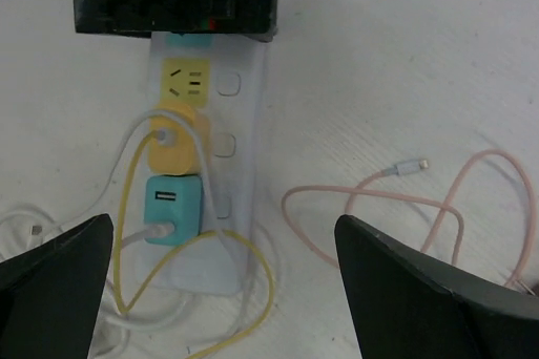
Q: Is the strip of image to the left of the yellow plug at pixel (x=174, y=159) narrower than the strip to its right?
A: yes
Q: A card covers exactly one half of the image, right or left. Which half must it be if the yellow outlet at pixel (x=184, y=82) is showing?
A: right
